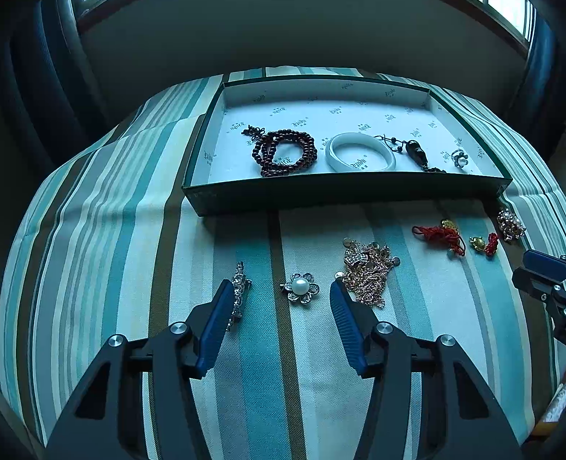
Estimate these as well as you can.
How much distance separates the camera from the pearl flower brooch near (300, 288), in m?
Around 0.131 m
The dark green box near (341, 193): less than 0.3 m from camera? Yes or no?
Yes
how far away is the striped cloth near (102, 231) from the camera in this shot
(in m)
Around 0.169 m
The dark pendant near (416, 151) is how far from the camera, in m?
Around 0.189 m
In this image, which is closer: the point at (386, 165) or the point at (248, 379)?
The point at (248, 379)
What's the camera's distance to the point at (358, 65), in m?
Around 0.578 m
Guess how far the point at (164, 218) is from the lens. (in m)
Around 0.172 m
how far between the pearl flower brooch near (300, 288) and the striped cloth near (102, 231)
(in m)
Around 0.197 m
